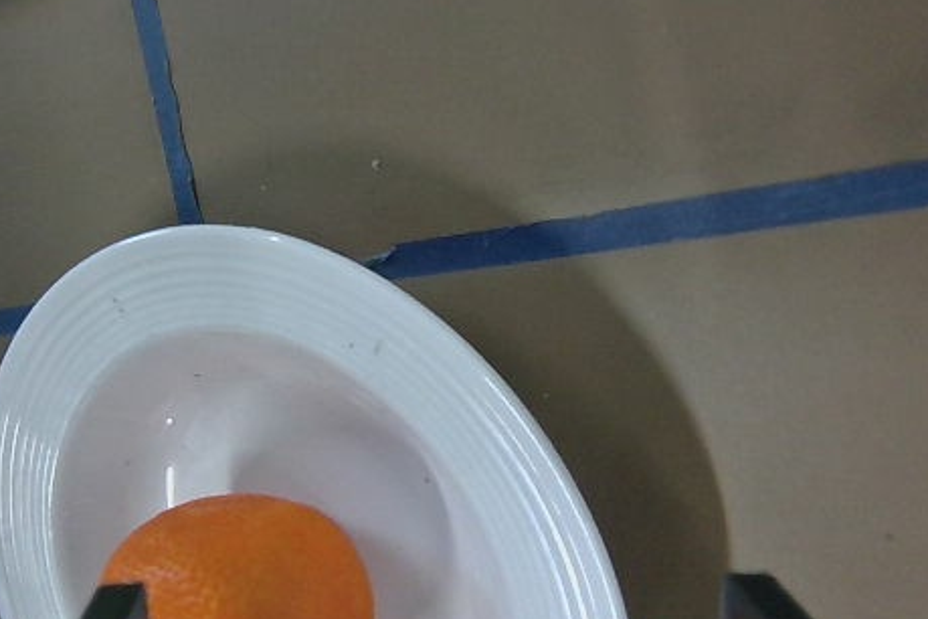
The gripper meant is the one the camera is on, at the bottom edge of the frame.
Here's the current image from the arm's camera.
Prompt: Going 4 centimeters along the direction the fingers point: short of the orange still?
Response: yes

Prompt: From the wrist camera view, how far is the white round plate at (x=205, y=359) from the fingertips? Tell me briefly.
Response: approx 13.5 centimeters

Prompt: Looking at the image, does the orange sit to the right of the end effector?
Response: no

